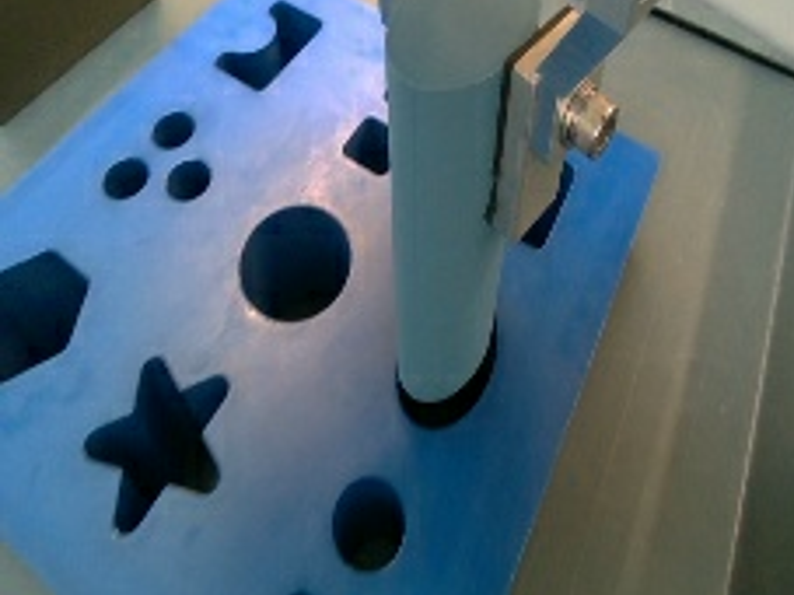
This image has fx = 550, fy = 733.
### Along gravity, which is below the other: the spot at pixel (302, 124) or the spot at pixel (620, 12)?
the spot at pixel (302, 124)

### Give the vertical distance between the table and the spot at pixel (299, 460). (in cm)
about 5.0 cm

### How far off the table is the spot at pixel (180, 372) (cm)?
about 5.0 cm

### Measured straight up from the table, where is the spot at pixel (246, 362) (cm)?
about 5.0 cm

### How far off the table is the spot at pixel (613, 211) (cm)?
about 4.9 cm

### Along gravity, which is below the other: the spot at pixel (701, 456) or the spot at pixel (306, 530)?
the spot at pixel (701, 456)

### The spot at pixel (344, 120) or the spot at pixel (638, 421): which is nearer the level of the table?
the spot at pixel (638, 421)

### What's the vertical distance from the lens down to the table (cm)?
about 21.9 cm

